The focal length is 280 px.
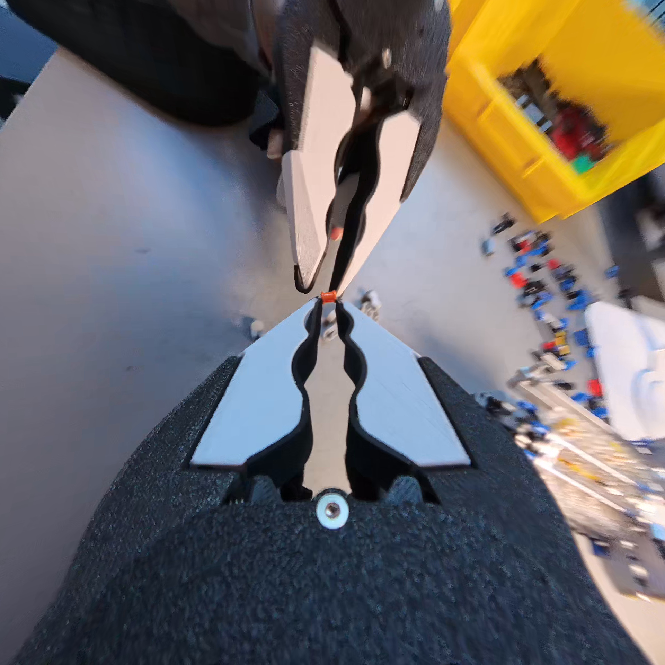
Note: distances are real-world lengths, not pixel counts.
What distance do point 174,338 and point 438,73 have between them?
203 millimetres

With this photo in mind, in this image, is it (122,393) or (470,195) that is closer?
(122,393)

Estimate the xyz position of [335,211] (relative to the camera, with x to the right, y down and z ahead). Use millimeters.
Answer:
(2, -79, 182)

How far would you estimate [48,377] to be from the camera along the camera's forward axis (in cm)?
13.8

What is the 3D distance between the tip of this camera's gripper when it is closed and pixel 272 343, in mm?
57

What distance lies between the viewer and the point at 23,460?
0.13 meters

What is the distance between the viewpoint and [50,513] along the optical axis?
0.12 m

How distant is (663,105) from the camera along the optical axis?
14.87 inches

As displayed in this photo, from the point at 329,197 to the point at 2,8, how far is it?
1.413ft

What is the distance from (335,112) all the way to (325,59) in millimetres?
19

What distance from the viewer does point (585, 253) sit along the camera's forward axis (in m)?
0.34

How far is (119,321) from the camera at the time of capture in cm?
15.6

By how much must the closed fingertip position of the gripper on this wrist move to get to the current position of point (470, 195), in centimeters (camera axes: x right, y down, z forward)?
(15.0, -13.4, 14.9)

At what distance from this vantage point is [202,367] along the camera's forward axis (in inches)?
6.43

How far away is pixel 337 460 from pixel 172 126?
262 millimetres

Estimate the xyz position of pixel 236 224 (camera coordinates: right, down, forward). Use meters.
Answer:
(-0.069, -0.077, 0.199)

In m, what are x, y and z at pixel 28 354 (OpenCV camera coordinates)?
(-0.151, 0.011, 0.138)

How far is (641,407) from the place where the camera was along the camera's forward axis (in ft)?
0.91

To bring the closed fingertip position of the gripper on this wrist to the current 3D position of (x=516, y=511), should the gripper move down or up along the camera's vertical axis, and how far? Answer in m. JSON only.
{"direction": "down", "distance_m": 0.050}

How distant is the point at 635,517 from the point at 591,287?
26.8 cm

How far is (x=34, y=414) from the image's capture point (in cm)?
13.2

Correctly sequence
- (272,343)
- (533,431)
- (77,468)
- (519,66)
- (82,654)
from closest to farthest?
(82,654)
(272,343)
(77,468)
(533,431)
(519,66)

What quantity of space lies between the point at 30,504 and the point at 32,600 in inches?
1.43

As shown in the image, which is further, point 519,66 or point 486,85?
point 519,66

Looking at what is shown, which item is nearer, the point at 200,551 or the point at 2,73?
the point at 200,551

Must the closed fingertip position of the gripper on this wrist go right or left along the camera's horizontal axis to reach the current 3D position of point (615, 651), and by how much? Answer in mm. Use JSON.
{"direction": "right", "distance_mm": 41}

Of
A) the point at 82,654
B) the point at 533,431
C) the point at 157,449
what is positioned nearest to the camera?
the point at 82,654
